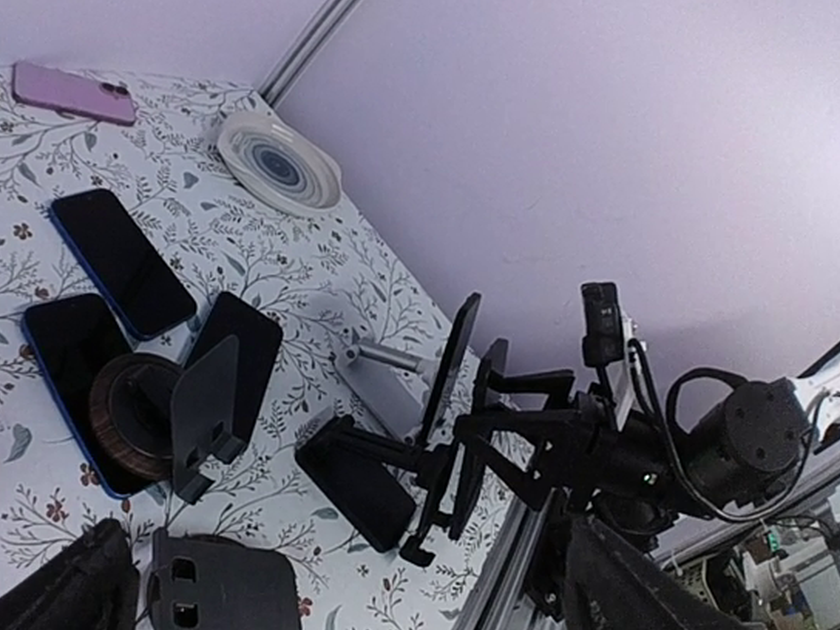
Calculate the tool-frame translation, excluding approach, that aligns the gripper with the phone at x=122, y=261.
You'd move 186 mm to the left and 66 mm down.

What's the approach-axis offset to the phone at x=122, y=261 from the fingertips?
310 mm along the approach axis.

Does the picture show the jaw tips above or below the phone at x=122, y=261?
In the picture, the jaw tips are below the phone at x=122, y=261.

